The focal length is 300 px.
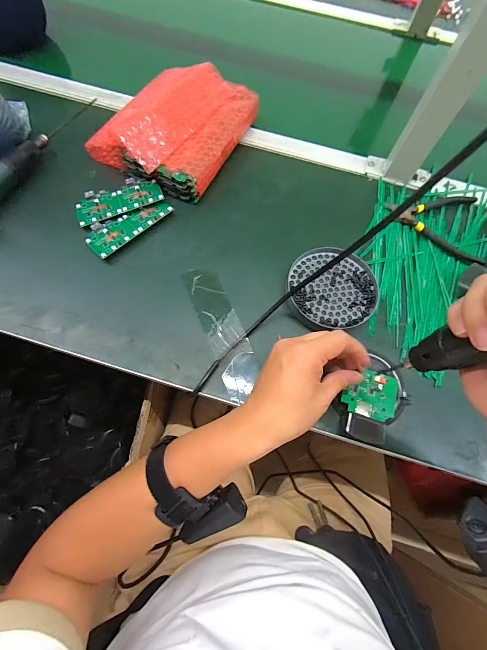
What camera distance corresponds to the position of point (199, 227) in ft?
1.387

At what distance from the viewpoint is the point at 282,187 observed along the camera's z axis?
464mm

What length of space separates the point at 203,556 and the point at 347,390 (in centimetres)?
28.1

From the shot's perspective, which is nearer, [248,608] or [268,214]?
[248,608]

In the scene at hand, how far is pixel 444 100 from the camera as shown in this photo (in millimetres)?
372

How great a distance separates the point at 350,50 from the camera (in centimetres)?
70.6

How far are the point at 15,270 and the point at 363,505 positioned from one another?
2.112 ft

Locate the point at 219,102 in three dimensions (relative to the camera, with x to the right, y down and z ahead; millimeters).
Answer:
(-36, -332, 447)

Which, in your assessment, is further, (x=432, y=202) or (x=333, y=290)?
(x=432, y=202)

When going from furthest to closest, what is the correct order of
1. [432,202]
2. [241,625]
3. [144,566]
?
[432,202]
[144,566]
[241,625]

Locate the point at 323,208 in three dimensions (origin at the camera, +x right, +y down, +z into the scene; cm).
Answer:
(12.4, -18.0, 46.2)

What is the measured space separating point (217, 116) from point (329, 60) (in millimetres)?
507

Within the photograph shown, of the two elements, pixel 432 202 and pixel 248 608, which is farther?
pixel 432 202

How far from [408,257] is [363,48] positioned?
619mm

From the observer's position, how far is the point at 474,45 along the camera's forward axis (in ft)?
1.052

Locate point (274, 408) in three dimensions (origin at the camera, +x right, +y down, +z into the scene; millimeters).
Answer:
(27, 73, 262)

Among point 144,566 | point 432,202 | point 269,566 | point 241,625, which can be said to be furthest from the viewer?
point 432,202

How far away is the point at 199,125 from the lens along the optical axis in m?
0.422

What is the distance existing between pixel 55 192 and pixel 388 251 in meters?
0.480

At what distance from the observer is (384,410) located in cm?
32.9

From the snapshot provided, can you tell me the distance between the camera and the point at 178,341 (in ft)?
1.181

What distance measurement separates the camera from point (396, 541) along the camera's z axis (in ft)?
2.166

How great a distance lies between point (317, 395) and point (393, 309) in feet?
0.643
